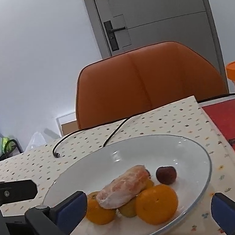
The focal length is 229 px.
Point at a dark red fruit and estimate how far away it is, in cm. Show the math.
Position in the image: (166, 174)
Endpoints: (155, 175), (177, 175)
Size in the image = 177 - 155 = 22 px
Physical size ≈ 2.6 cm
Depth = focal length · physical size / size in the image = 229 · 2.6 / 22 = 27.1 cm
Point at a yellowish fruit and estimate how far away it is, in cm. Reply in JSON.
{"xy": [128, 209], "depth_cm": 23.9}
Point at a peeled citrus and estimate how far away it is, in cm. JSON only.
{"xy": [125, 186], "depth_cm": 22.8}
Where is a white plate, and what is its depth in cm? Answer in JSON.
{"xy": [190, 152], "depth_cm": 28.9}
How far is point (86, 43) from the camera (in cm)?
159.7
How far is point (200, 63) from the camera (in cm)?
70.8
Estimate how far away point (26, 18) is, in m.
1.46
